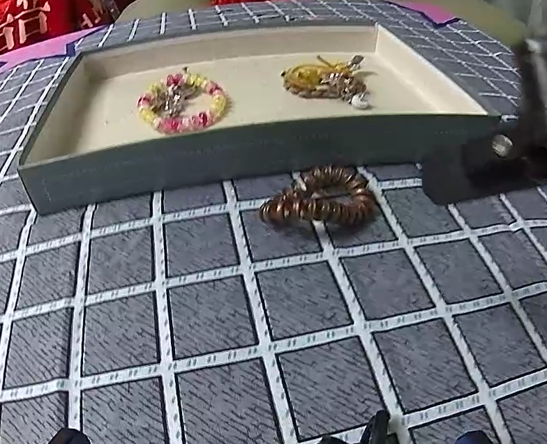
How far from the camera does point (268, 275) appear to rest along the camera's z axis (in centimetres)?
19.0

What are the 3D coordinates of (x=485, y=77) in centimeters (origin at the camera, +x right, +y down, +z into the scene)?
(21.8, -16.2, 39.8)

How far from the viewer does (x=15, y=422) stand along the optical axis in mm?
135

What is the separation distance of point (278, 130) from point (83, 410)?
0.164 metres

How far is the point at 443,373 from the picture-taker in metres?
0.151

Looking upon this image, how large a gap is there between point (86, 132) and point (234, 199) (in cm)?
14.7

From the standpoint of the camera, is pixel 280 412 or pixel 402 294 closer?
pixel 280 412

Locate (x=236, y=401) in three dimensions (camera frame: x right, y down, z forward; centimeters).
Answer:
(-1.4, 6.4, 14.5)

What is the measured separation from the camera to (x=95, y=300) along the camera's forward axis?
0.181 meters

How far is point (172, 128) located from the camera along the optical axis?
27.6 centimetres

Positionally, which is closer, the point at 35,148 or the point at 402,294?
the point at 402,294

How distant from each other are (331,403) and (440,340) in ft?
0.178

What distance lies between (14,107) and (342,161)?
0.330 m

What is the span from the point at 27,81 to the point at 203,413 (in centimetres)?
45.0

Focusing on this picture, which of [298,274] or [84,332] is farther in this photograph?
[298,274]

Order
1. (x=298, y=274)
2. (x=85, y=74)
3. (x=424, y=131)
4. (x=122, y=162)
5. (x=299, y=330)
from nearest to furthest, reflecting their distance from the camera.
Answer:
(x=299, y=330)
(x=298, y=274)
(x=122, y=162)
(x=424, y=131)
(x=85, y=74)

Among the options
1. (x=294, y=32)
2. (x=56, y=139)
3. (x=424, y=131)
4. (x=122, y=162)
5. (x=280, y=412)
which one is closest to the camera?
(x=280, y=412)

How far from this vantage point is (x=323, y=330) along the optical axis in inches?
6.59

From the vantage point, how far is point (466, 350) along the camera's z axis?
6.23 inches

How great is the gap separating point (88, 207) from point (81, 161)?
32 millimetres

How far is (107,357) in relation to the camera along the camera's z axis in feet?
0.520

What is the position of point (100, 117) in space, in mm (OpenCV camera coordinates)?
(-132, -86, 311)

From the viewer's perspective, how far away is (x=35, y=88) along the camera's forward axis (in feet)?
1.306
